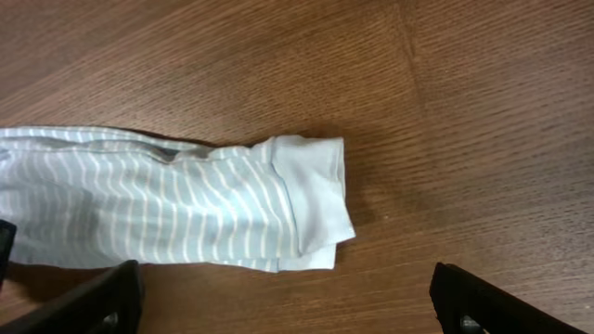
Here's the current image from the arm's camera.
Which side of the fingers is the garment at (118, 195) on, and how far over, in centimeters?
Left 12.7 centimeters
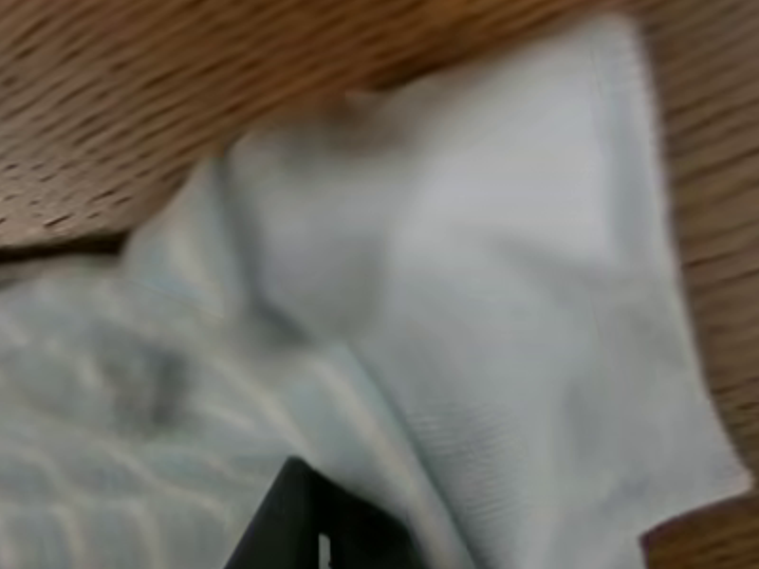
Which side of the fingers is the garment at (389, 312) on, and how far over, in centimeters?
Right 0.7 centimeters
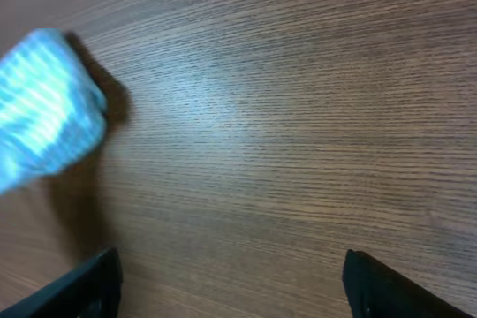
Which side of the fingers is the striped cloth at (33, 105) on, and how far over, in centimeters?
Left 18.3 centimeters
